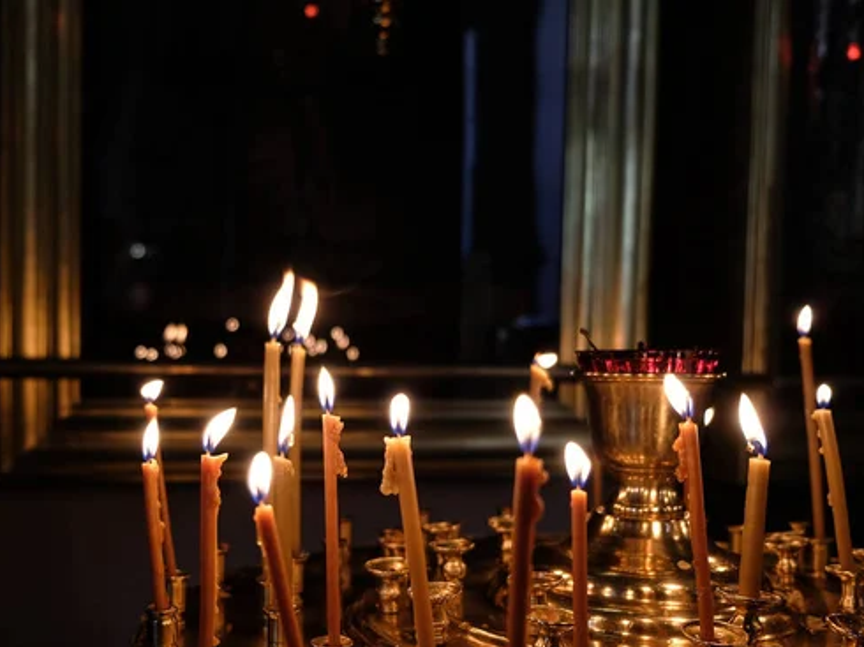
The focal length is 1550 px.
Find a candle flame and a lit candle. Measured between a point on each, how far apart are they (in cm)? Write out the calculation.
Candle flame: at (281, 305), depth: about 86.0 cm
Lit candle: at (521, 563), depth: about 59.7 cm
Difference across the image: about 16.3 cm
Depth difference = 86.0 - 59.7 = 26.3 cm
Total distance = sqrt(difference across the image^2 + depth difference^2) = sqrt(16.3^2 + 26.3^2) = 30.9 cm
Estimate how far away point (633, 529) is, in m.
0.840
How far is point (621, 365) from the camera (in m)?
0.815
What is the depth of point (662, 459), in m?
0.829
